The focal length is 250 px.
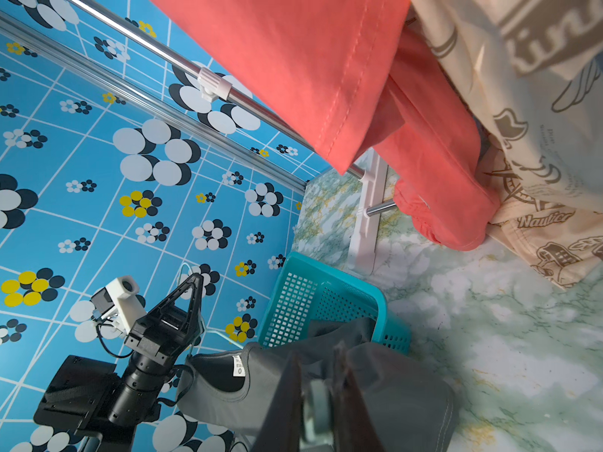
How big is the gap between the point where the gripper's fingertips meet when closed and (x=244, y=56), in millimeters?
114

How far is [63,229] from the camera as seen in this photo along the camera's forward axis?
653mm

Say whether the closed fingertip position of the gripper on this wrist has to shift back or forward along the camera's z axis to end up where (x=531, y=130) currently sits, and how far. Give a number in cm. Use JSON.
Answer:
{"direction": "forward", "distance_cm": 3.8}

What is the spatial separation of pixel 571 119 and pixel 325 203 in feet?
1.887

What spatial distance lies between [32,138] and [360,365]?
90.9 centimetres

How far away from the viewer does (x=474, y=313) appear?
31.1 centimetres

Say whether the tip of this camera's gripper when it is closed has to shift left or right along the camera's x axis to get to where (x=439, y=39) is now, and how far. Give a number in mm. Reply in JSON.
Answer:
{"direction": "right", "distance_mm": 59}

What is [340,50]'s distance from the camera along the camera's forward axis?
0.326ft

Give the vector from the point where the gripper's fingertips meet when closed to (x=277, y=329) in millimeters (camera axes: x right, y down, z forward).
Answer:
(-57, 179, 508)

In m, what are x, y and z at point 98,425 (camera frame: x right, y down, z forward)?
(-0.264, 0.242, 0.339)

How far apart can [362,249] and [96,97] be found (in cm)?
85.3

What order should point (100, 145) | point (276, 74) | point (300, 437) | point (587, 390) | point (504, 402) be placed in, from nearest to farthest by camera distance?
point (300, 437) < point (276, 74) < point (587, 390) < point (504, 402) < point (100, 145)

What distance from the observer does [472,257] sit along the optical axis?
0.338 meters

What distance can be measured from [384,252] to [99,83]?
35.59 inches

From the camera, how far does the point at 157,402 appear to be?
1.229ft

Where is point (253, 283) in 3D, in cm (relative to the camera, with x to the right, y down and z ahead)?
(-16.2, 18.7, 88.5)

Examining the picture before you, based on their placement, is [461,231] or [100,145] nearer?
[461,231]

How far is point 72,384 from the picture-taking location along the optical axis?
0.330 m

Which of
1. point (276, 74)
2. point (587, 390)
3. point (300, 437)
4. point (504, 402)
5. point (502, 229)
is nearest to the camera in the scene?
point (300, 437)

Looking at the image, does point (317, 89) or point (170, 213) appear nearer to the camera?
point (317, 89)

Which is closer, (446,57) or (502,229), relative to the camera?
(446,57)

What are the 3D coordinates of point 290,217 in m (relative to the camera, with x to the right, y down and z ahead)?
(-0.041, -0.032, 1.009)

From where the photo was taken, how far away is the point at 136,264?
71.9 cm

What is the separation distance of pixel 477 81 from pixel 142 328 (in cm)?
41.5

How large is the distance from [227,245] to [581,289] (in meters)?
0.811

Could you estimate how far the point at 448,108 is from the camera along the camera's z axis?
7.86 inches

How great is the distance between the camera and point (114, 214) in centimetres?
71.4
